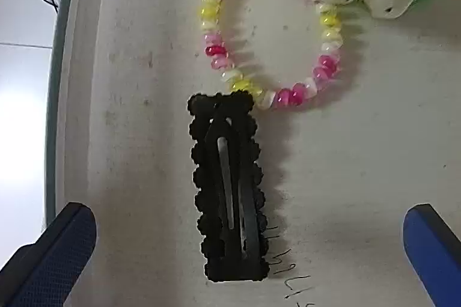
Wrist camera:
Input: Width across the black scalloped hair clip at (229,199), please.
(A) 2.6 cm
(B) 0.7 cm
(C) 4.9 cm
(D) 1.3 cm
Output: A
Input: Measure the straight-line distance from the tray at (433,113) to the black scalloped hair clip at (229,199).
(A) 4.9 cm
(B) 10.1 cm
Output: B
